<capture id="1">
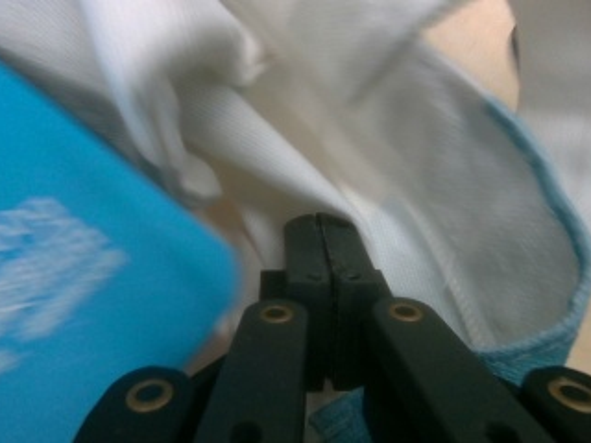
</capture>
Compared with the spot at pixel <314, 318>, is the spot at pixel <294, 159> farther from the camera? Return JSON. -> {"answer": true}
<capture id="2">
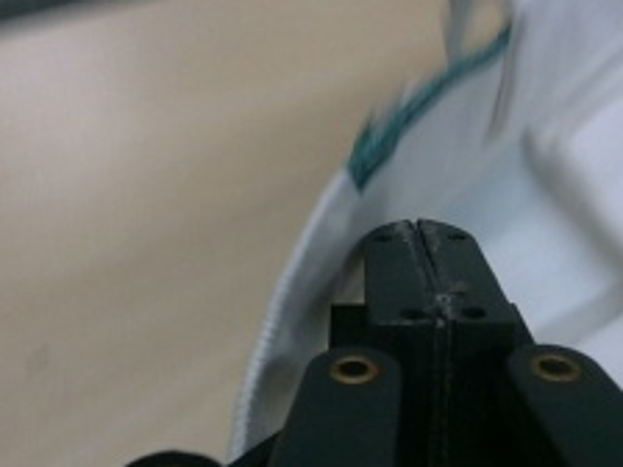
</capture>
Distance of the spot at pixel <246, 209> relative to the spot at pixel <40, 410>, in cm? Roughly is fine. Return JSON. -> {"answer_cm": 13}
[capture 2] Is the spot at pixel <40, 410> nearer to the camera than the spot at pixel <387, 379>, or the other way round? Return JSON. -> {"answer": "spot at pixel <387, 379>"}
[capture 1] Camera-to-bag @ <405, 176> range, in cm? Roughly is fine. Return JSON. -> {"answer_cm": 12}
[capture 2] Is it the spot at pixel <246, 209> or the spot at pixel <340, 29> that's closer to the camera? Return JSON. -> {"answer": "spot at pixel <246, 209>"}
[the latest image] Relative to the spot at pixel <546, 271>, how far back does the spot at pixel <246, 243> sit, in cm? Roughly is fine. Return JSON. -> {"answer_cm": 7}
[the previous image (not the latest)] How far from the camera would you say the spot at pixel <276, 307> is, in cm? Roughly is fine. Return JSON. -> {"answer_cm": 7}
